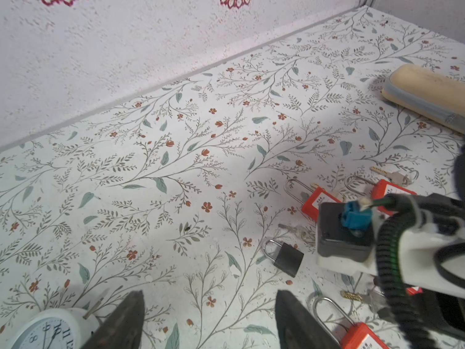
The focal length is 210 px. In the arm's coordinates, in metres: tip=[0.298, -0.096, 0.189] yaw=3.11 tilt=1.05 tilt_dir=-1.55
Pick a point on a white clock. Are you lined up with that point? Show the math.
White clock: at (43, 339)
Spot straight below the gripper: (221, 318)
Error right in the image ≈ -0.191 m
Error up in the image ≈ -0.017 m
Image right, in the arm's axes = (cos(yaw), sin(yaw)) = (cos(3.11), sin(3.11)) = (-1.000, 0.032)
Image up, in the arm's axes = (-sin(yaw), cos(yaw)) = (-0.032, -1.000)
Move = error right × image right + error up × image up = -0.191 × (-1.000, 0.032) + (-0.017) × (-0.032, -1.000) = (0.192, 0.011) m
Target = tip + move = (0.298, -0.096) + (0.192, 0.011) = (0.490, -0.085) m
Length of the move = √(0.192² + 0.011²) = 0.192 m
Lined up (within 0.02 m)? 0.192 ≥ 0.02, so no
